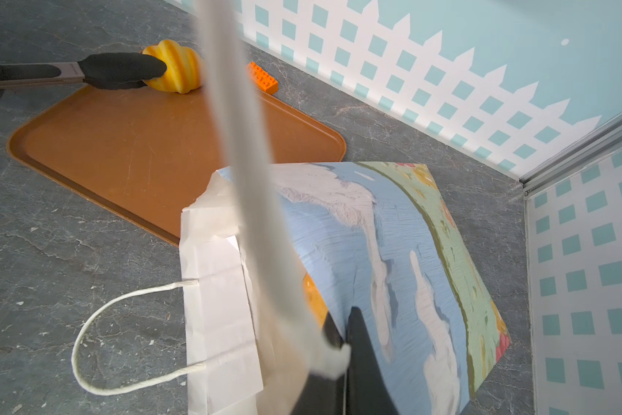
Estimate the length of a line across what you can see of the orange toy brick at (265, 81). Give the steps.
True span ≈ 6.5 cm
Edge pixels: (247, 67), (276, 91)
Apparent span = √((276 - 247)² + (91 - 67)²) = 38 px
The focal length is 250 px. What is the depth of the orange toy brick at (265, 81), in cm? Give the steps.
Depth = focal length × true span / apparent span = 250 × 6.5 / 38 = 42.8 cm
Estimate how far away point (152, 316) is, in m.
0.271
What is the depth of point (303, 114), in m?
0.438
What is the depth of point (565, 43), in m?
0.362
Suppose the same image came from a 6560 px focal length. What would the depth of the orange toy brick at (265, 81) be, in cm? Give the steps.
Depth = focal length × true span / apparent span = 6560 × 6.5 / 38 = 1122.1 cm
